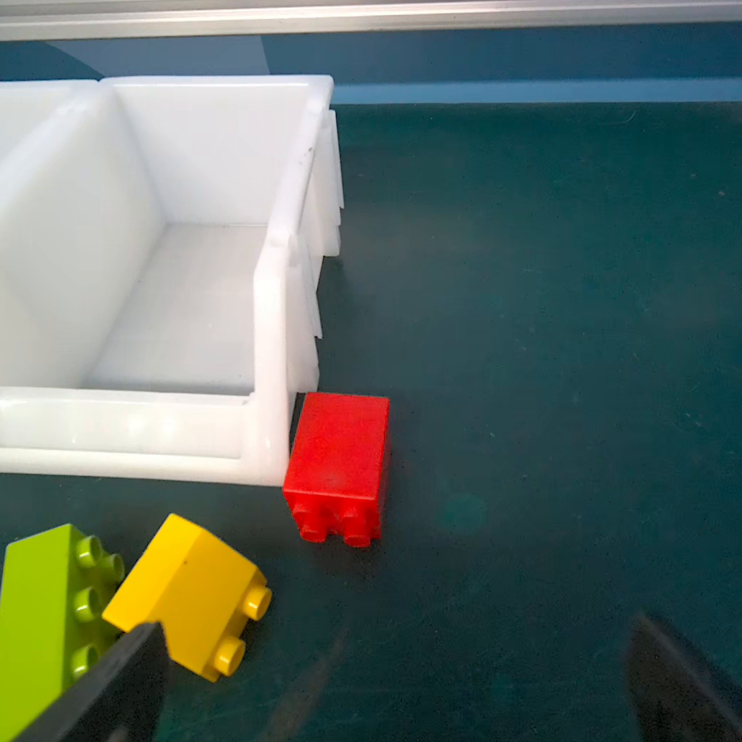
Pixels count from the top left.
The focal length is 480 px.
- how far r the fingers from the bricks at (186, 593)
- ~82 mm
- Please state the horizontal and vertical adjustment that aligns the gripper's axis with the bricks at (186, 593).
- 63 mm to the left; 31 mm down
